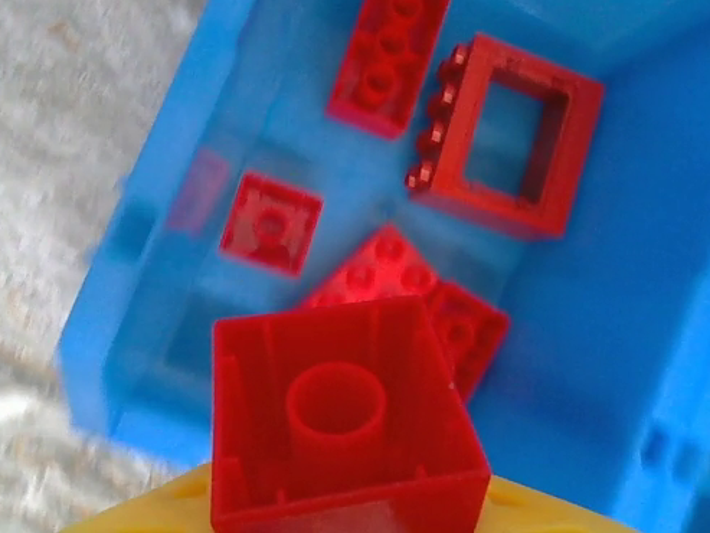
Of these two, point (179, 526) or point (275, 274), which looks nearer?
point (179, 526)

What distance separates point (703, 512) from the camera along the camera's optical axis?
0.892 feet

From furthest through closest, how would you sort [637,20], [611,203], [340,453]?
[637,20] > [611,203] > [340,453]

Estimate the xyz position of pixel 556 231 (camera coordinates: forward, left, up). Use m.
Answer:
(0.226, -0.080, 0.014)

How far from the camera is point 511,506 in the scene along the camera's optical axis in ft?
0.245

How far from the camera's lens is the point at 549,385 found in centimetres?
19.3

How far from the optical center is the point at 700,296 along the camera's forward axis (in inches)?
5.88

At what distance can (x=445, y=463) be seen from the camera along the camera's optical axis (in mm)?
65

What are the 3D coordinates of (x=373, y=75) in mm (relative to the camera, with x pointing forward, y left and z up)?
(223, -7, 74)

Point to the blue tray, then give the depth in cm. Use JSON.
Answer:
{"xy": [681, 307], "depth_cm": 15.2}

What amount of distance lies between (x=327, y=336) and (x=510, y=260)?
0.195 meters

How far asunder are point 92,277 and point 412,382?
8.1 centimetres

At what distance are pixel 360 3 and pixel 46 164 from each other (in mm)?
145

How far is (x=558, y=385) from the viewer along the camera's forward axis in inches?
7.38

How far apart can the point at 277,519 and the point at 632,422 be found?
0.126 m

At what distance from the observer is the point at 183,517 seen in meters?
0.070

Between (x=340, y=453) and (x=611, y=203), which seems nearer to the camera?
(x=340, y=453)

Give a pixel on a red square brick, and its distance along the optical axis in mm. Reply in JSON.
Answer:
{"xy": [343, 450], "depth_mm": 68}

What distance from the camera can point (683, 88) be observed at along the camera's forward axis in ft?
0.630
